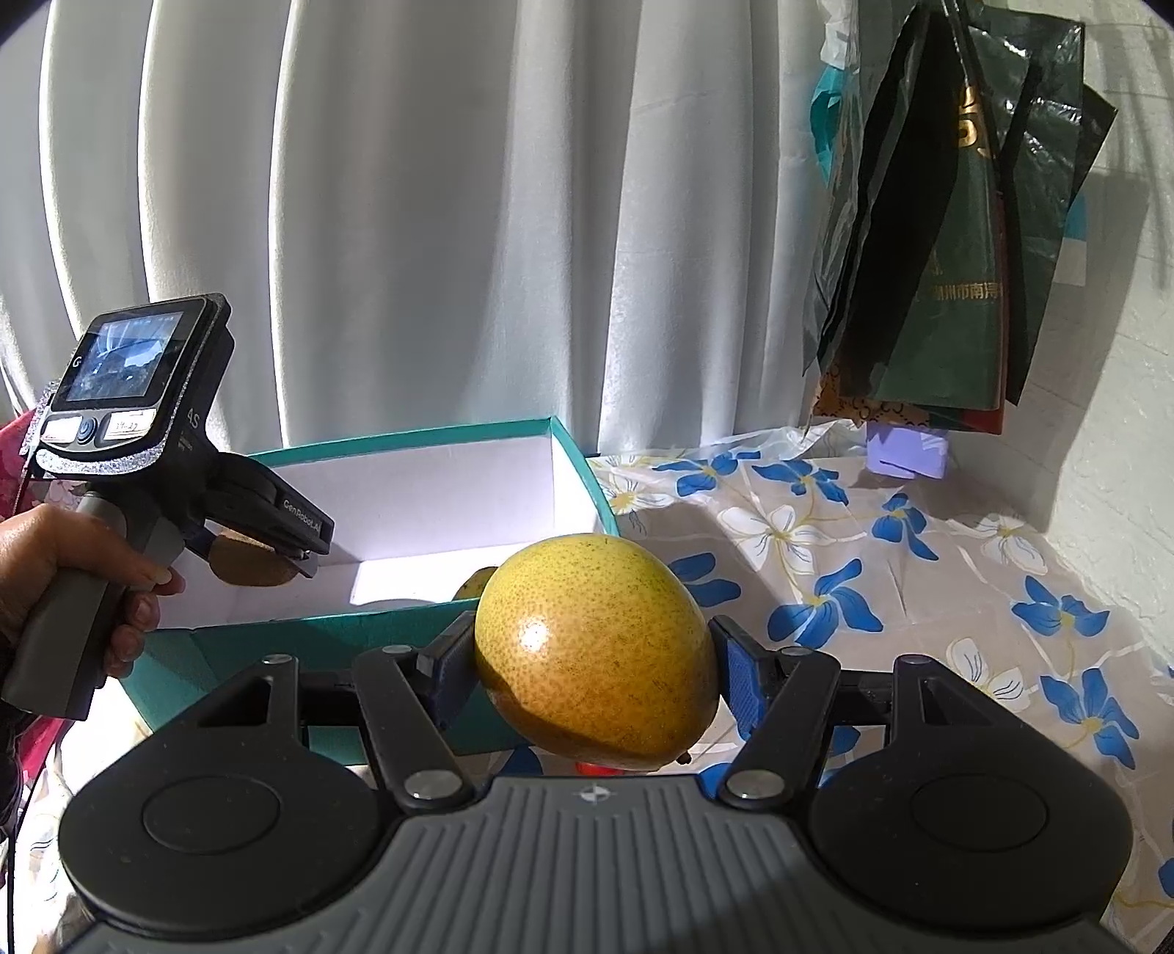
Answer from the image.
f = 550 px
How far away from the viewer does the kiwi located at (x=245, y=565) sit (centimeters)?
About 25.9 cm.

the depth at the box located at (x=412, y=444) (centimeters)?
About 39.1 cm.

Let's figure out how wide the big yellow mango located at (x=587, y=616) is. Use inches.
About 2.1 in.

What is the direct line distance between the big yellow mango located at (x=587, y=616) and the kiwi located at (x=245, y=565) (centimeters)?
About 24.6 cm.

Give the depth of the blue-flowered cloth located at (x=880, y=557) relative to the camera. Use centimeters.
About 39.8 cm.

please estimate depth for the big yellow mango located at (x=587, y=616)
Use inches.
About 4.2 in.

